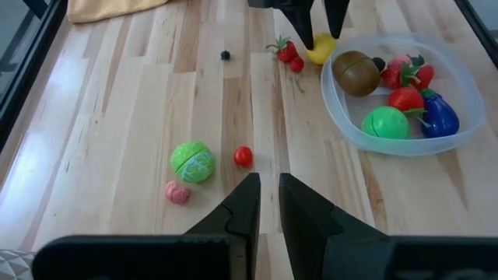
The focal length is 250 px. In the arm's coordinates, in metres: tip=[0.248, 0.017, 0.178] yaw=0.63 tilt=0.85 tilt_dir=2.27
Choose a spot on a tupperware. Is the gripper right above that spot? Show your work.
Tupperware: at (342, 116)
Going straight down, the gripper lands at: (275, 242)
Error right in the image ~ 0.089 m
Error up in the image ~ 0.142 m
Image right, in the arm's axes = (cos(yaw), sin(yaw)) = (cos(0.63), sin(0.63)) = (0.808, 0.589)
Image up, in the arm's axes = (-sin(yaw), cos(yaw)) = (-0.589, 0.808)
Move = error right * image right + error up * image up = 0.089 * (0.808, 0.589) + 0.142 * (-0.589, 0.808) = (-0.012, 0.167) m
Goal = tip + move = (0.248, 0.017) + (-0.012, 0.167) = (0.236, 0.184) m
Distance to move = sqrt((-0.012)**2 + 0.167**2) = 0.167 m
Lined up (within 0.02 m)? 0.167 >= 0.02, so no
